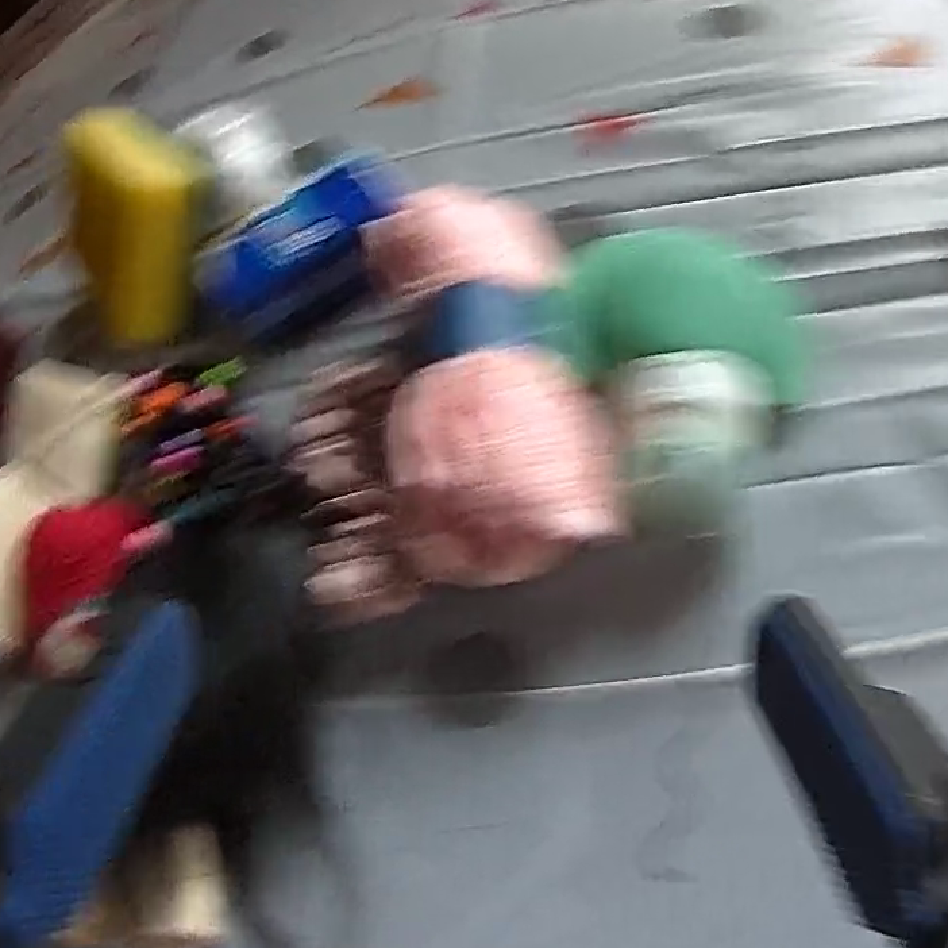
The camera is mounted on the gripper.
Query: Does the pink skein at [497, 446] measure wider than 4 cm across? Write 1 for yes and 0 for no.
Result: 1
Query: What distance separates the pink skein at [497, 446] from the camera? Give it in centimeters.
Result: 18.9 cm.
